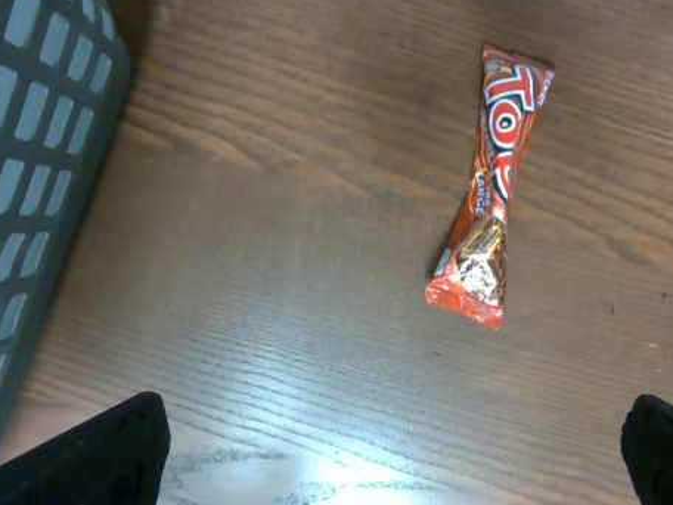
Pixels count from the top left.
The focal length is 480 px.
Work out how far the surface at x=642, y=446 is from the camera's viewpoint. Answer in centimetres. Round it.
Around 8 centimetres.
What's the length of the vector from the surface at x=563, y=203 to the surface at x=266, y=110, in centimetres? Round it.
My estimate is 21 centimetres.
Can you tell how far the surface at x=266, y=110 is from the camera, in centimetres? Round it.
The depth is 33 centimetres.
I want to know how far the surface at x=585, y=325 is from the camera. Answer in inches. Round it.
The depth is 12 inches.
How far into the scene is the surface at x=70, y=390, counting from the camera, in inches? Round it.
It's roughly 13 inches from the lens.
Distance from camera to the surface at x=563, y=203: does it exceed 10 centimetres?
yes
